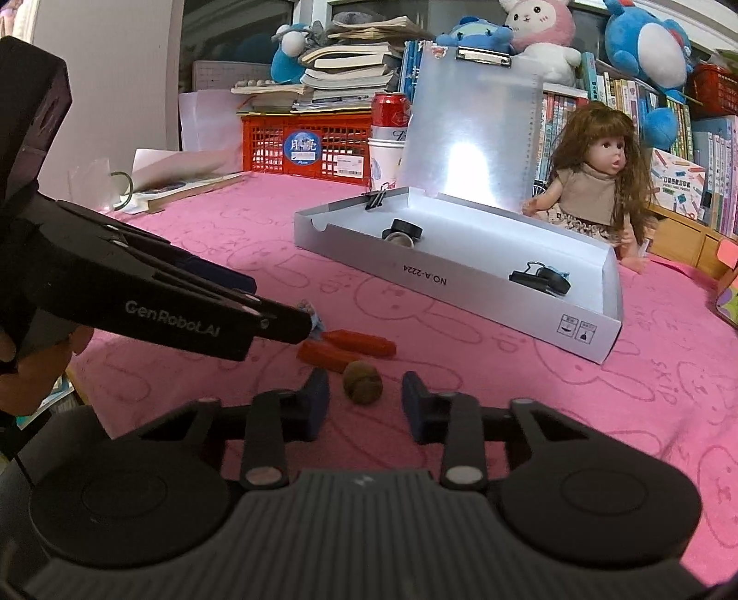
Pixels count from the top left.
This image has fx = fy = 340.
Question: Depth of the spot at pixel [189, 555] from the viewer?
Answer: 3.4 centimeters

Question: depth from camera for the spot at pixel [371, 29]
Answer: 50.9 centimeters

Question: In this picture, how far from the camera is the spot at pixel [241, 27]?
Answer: 64.1 centimeters

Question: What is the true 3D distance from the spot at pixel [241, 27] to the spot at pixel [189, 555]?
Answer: 98.2 centimeters

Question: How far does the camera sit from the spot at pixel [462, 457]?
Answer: 6.2 centimeters

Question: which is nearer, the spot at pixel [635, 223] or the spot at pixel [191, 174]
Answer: the spot at pixel [635, 223]

